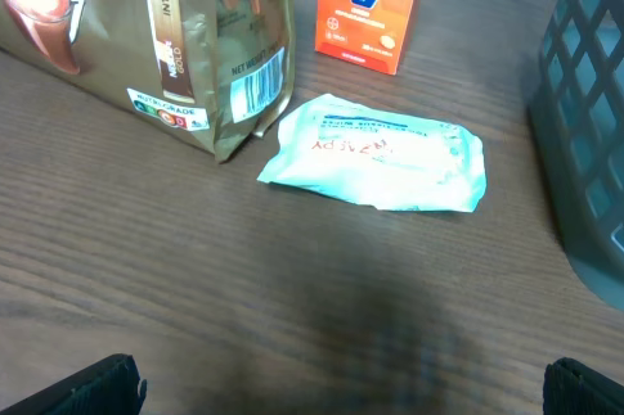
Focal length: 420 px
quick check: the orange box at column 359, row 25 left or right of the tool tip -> Right
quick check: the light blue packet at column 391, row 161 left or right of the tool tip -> Right
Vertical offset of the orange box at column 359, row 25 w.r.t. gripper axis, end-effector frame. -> Up by 7.5cm
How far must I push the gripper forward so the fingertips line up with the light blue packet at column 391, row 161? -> About 15.7cm
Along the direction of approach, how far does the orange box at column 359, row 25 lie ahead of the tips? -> About 26.6cm
